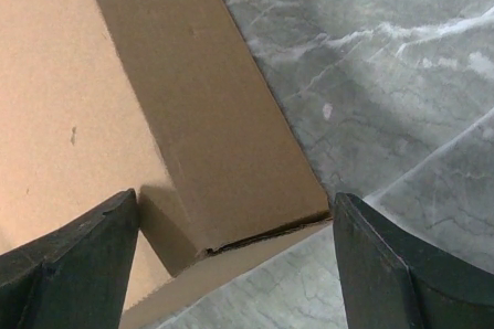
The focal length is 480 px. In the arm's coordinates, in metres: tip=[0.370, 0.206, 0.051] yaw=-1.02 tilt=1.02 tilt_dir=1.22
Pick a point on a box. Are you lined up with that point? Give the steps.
Box: pixel (108, 97)
Going straight down, the gripper lands at: (237, 202)
Offset right in the image ≈ -0.034 m
Offset up in the image ≈ 0.033 m
Image right, in the arm's axes = (cos(yaw), sin(yaw)) = (cos(-1.02), sin(-1.02)) = (0.523, -0.852)
Image up, in the arm's axes = (-sin(yaw), cos(yaw)) = (0.852, 0.523)
Move = offset right · image right + offset up · image up = -0.034 · (0.523, -0.852) + 0.033 · (0.852, 0.523) = (0.010, 0.046) m
New position = tip + move = (0.370, 0.206) + (0.010, 0.046) = (0.380, 0.252) m
Distance to move = √(0.010² + 0.046²) = 0.047 m
Lined up (within 0.02 m)? 0.047 ≥ 0.02, so no
